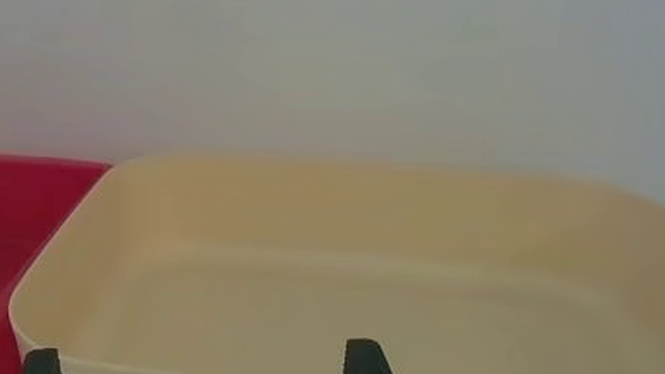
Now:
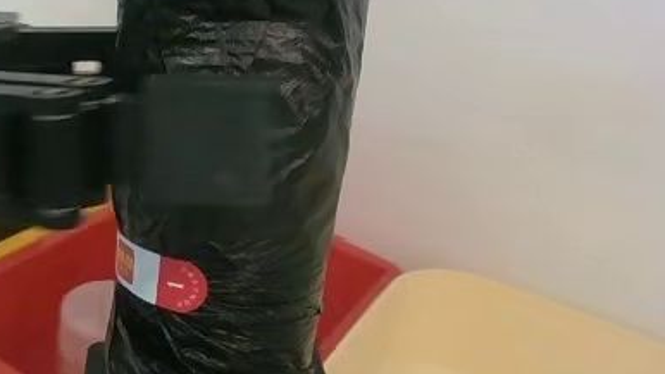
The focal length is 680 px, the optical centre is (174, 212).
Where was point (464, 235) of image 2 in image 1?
[151, 142]
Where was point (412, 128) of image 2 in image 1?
[82, 65]
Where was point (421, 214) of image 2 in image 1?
[114, 136]
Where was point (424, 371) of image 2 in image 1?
[147, 258]
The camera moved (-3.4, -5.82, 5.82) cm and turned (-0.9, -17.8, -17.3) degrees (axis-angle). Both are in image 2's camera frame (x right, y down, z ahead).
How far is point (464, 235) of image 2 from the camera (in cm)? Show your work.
Same point in image 1: (151, 142)
Lens distortion: small
With the camera's turn undone = (151, 142) rotated by (0.9, 17.8, 17.3) degrees = (389, 157)
Disparity in y = 157 − 235 = -78 px
Pixels from centre = 157 − 212 = -55 px
Depth = (focal length × move down − pixels from centre × move ahead) ÷ disparity = (680 × (-5.82) − (-55) × 5.82) ÷ (-78) = (-3957.6 − (-320.1)) ÷ (-78) = -3637.5 ÷ (-78) = 46.6 cm
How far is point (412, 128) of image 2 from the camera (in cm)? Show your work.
Same point in image 1: (82, 65)
Lens distortion: small
With the camera's turn undone = (82, 65) rotated by (0.9, 17.8, 17.3) degrees = (343, 62)
Disparity in x = 343 − 412 = -69 px
Pixels from centre = 343 − 174 = 169 px
Depth = (focal length × move right − pixels from centre × move ahead) ÷ disparity = (680 × (-3.4) − 169 × 5.82) ÷ (-69) = (-2312 − 983.58) ÷ (-69) = -3295.58 ÷ (-69) = 47.8 cm
